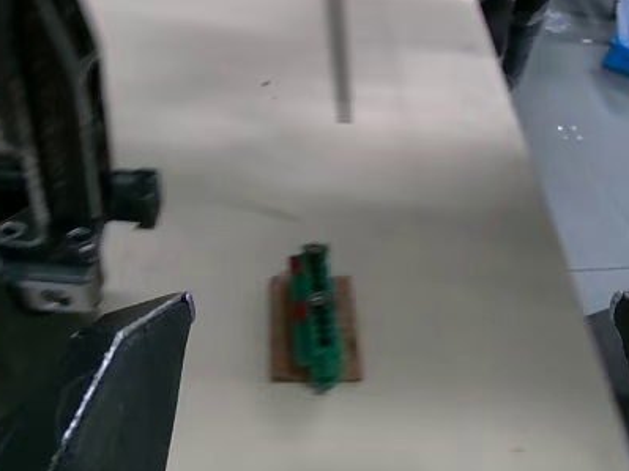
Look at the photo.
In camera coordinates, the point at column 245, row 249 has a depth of 9 inches.
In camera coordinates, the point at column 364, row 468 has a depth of 6 inches.
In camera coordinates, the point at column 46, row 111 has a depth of 4 inches.
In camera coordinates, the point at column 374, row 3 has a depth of 14 inches.
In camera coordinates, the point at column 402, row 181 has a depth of 10 inches.
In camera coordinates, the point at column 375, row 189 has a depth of 10 inches.
